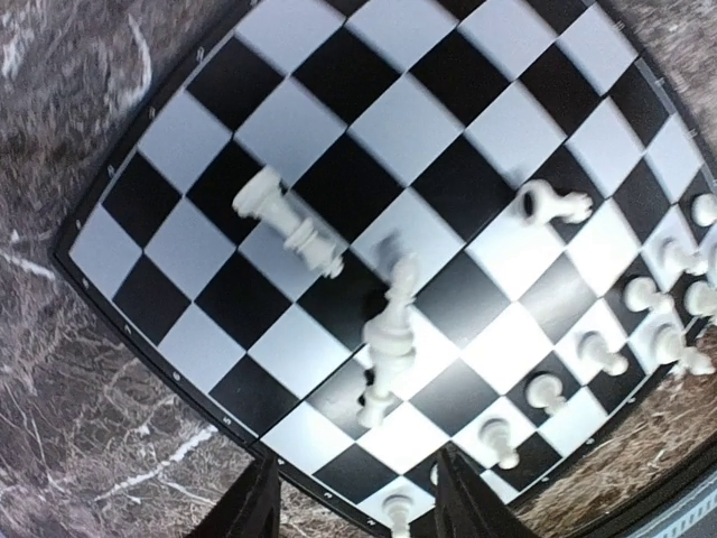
- Can you tell how far the board at x=370, y=123 is from the camera? Round it. Use a full sentence.
- The board at x=370, y=123 is at a depth of 5 in.
- How far away from the viewer does the spot at x=499, y=279 sit? Round it. Use a full sentence.
- The camera is separated from the spot at x=499, y=279 by 6 in.
- Depth to the spot at x=147, y=112, please. Round it. Use a full sentence.
- The spot at x=147, y=112 has a depth from the camera of 5 in.
